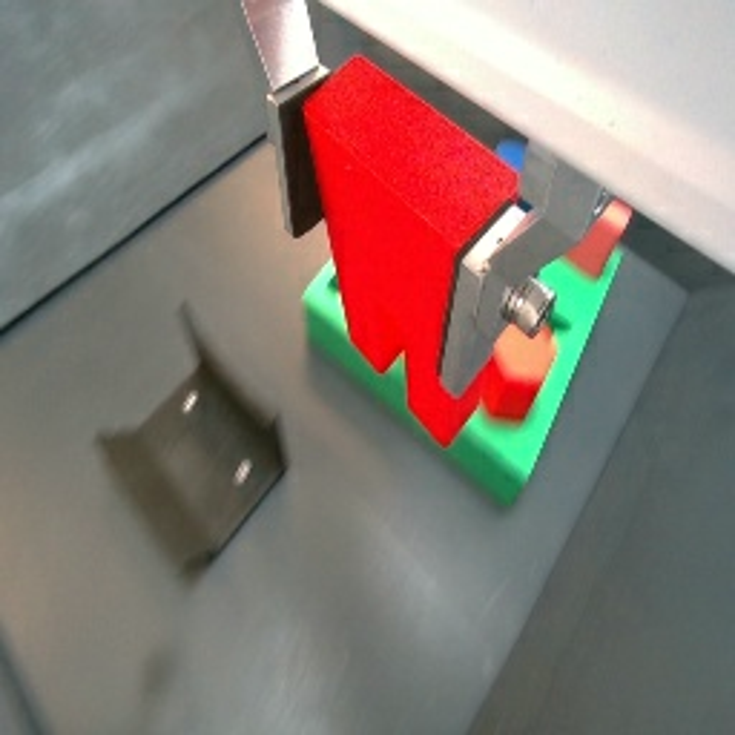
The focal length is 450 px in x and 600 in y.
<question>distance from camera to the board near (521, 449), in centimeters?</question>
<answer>~36.1 centimeters</answer>
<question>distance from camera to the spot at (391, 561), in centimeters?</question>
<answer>~37.0 centimeters</answer>
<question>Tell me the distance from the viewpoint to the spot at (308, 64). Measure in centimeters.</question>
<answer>~13.9 centimeters</answer>
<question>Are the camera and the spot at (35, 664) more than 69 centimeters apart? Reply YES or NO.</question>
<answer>NO</answer>
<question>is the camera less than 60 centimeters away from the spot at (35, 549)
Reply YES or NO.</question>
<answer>YES</answer>
